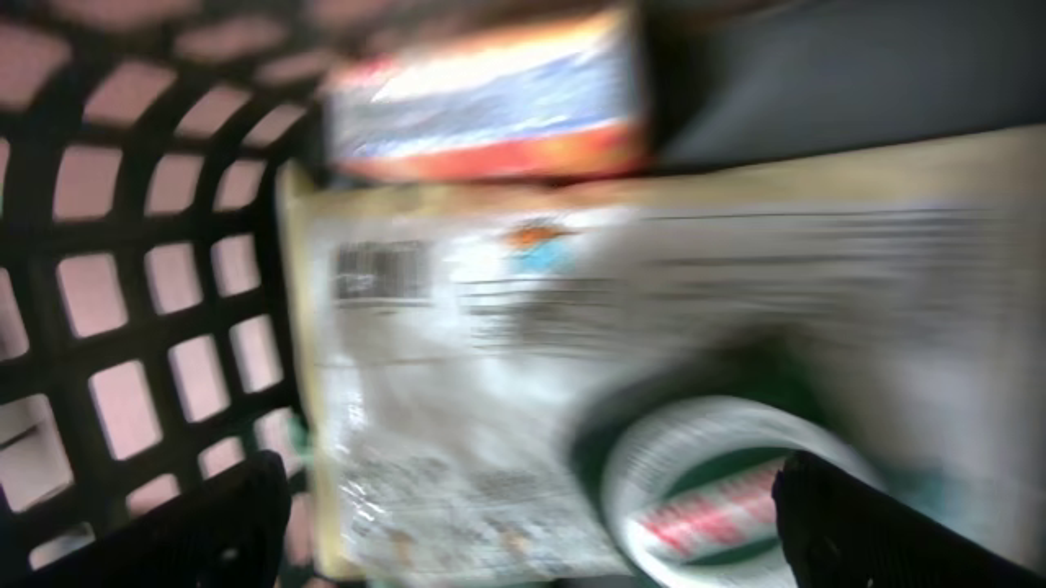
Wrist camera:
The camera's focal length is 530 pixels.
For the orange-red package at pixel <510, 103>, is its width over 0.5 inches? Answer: yes
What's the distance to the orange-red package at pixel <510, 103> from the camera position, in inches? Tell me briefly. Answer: The depth of the orange-red package at pixel <510, 103> is 4.3 inches.
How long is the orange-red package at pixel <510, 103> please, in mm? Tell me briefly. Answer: Along its longest axis, the orange-red package at pixel <510, 103> measures 70 millimeters.
